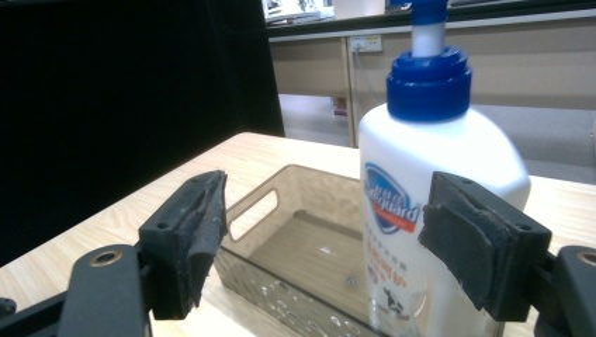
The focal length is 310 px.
- what depth is the spot at (373, 280) at
(Unit: cm) Roughly is fine. Use a full sentence.
- The spot at (373, 280) lies at roughly 21 cm from the camera.
- Where along the depth axis is the spot at (80, 200), counting from the camera in cm? Roughly is fine. Use a full sentence.
- The spot at (80, 200) appears at a camera distance of 117 cm.
- what is distance of the spot at (406, 253) to the camera
(Unit: cm) Roughly is fine. Use a full sentence.
- From where the picture was taken, the spot at (406, 253) is about 16 cm away.
- Nearer to camera: the spot at (377, 169), or the spot at (560, 55)? Use a full sentence.
- Looking at the spot at (377, 169) and the spot at (560, 55), the camera sits closer to the spot at (377, 169).
- Quick sanity check: the spot at (353, 28) more than 50 cm out from the camera? Return a boolean.
- True
